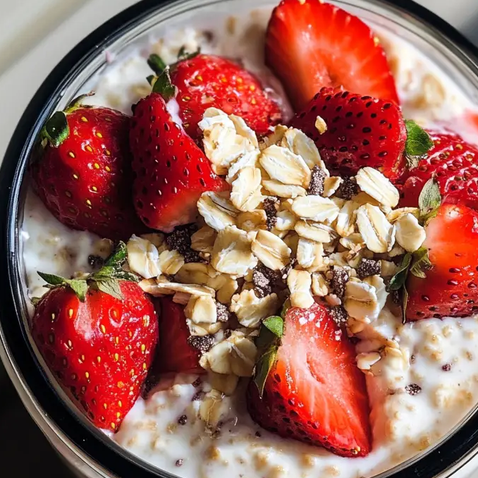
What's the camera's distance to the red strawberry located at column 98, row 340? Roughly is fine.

0.22 meters

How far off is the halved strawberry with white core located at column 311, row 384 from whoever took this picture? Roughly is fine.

0.23 meters

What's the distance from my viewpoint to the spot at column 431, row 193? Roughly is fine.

0.23 meters

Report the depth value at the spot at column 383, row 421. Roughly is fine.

0.23 meters

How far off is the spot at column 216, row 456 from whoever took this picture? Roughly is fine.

0.23 meters

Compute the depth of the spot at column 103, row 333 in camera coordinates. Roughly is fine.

0.22 meters

